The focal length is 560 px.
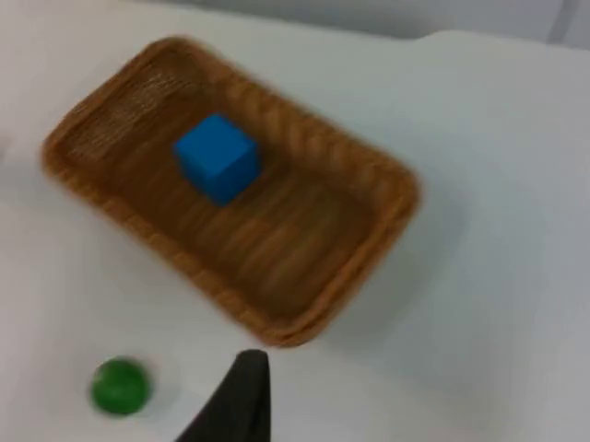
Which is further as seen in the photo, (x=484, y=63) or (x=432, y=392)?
(x=484, y=63)

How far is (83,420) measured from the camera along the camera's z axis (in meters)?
0.427

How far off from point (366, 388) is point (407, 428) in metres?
0.041

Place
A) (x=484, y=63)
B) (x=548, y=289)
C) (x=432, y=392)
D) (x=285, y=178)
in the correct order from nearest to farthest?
(x=432, y=392) → (x=548, y=289) → (x=285, y=178) → (x=484, y=63)

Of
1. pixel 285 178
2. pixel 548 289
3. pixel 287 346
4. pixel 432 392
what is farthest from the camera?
pixel 285 178

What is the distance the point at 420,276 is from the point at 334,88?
0.226 metres

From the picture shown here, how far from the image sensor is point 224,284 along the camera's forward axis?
411mm

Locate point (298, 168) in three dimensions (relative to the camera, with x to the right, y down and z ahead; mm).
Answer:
(4, -64, 519)

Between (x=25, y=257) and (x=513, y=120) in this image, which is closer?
(x=25, y=257)

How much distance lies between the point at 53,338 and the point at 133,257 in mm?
91

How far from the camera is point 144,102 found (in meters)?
0.534

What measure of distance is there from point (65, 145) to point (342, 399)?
1.029 feet

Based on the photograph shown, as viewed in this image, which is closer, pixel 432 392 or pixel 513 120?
pixel 432 392

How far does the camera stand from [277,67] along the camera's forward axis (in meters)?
0.600

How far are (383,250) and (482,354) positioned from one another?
11.7cm

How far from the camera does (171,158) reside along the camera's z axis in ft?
1.727

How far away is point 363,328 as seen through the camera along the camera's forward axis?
455mm

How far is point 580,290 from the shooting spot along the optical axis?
1.526 ft

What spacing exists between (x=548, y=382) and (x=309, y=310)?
192 mm

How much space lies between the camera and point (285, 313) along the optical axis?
0.446 m

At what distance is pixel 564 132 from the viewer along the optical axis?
54.6cm

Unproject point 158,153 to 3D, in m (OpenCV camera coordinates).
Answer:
(-0.128, -0.079, 0.530)

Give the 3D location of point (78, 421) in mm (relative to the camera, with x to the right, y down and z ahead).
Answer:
(-162, 139, 427)
